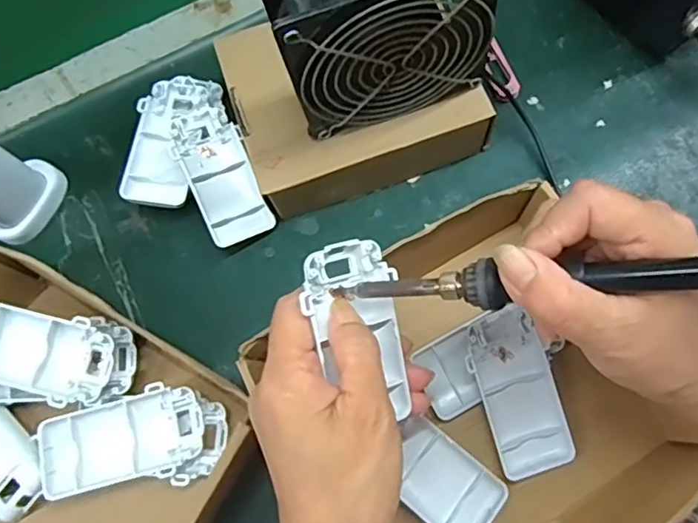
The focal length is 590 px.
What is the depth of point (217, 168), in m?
0.403
